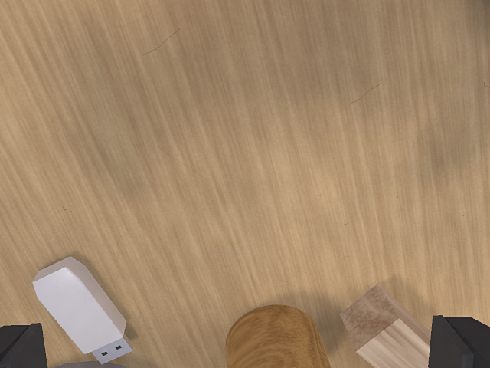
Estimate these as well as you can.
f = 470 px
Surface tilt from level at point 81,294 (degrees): 0
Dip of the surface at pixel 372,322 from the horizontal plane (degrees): 90
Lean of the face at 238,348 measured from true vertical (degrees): 0
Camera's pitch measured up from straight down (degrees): 23
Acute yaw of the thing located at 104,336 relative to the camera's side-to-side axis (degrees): 65
